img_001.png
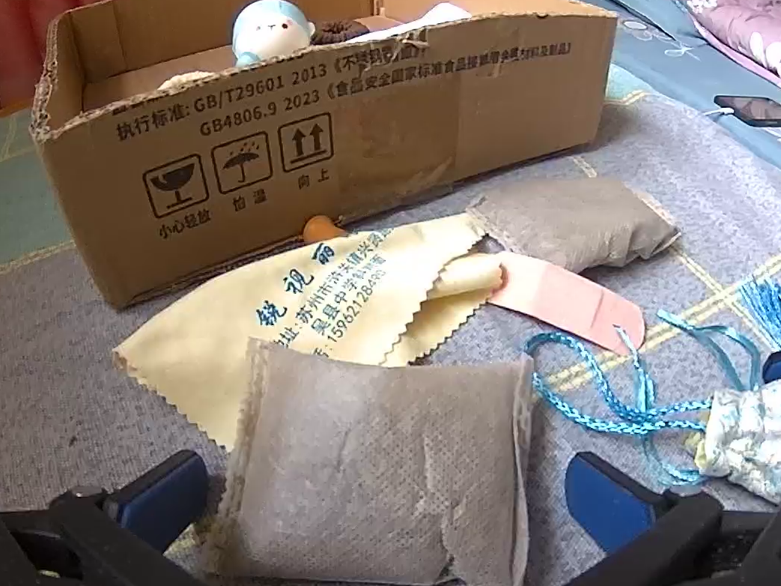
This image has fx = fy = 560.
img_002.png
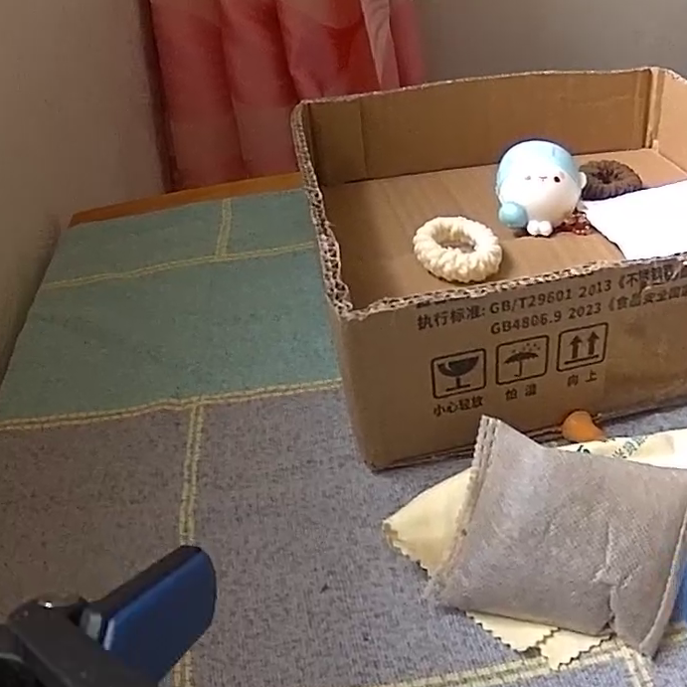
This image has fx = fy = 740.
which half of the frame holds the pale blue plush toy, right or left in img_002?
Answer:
Right
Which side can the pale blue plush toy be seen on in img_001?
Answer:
Left
